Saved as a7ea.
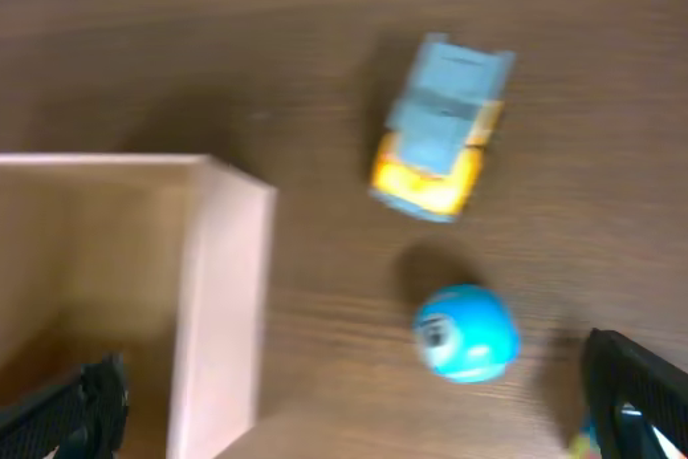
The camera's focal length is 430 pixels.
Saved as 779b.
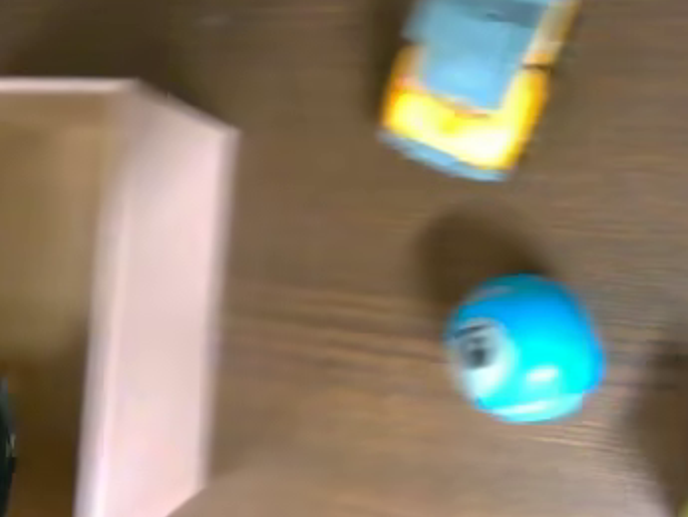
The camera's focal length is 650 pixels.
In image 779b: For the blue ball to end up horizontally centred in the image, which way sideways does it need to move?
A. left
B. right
A
